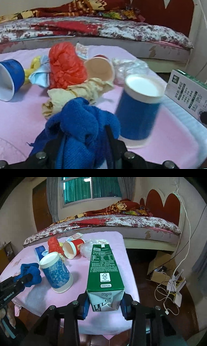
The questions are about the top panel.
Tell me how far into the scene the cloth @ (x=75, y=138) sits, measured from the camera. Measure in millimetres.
99 mm or so.
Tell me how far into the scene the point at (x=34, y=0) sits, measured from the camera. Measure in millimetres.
1472 mm or so.
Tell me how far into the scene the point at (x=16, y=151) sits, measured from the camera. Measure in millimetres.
139 mm or so.
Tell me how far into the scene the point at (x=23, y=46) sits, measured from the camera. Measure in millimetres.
510 mm or so.
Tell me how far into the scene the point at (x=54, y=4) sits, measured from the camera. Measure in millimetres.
1616 mm or so.
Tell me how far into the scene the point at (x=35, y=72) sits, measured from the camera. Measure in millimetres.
221 mm or so.
